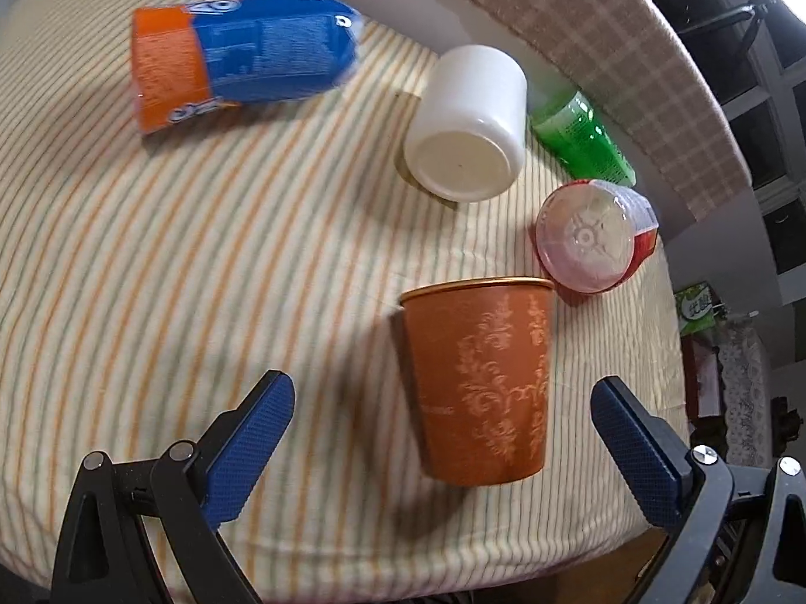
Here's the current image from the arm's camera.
[request] Teleop here, how wide is the brown paper cup located at column 477, row 336 so I can set the jaws?
[reply] about 0.055 meters
[request] Estimate the distance from the camera to the brown paper cup located at column 477, row 336.
[reply] about 0.131 meters
[request] Which has the lower depth value, the cloth located at column 143, row 276 or the white cup located at column 464, row 141?
[reply] the cloth
